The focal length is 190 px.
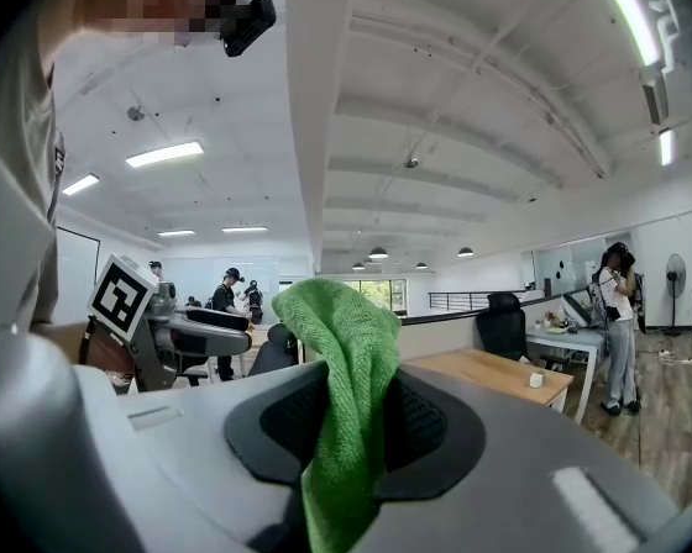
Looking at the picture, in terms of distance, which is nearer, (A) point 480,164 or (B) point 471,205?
(A) point 480,164

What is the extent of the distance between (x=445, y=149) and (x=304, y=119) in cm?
322.6

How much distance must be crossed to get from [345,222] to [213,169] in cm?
385.6

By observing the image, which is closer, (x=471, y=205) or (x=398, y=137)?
(x=398, y=137)

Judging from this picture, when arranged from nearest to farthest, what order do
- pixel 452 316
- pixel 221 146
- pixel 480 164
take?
pixel 452 316 < pixel 221 146 < pixel 480 164

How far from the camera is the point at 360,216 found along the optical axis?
5489mm

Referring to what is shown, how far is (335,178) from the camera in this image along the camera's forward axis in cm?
382.1

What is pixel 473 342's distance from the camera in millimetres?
1243

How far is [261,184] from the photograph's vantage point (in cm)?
389.8

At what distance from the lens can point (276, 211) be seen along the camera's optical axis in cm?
510.4

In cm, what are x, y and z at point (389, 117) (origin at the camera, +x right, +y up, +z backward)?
(56.2, 218.0, -204.0)

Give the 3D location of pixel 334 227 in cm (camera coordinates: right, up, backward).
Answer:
(-38.1, 154.3, -578.9)

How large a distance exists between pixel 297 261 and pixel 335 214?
1.84 m

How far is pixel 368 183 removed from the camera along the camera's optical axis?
4.02m

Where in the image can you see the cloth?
[346,385]

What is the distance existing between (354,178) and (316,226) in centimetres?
197.7

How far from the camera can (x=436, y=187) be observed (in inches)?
158.01

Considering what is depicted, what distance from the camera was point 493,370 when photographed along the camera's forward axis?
2.543ft
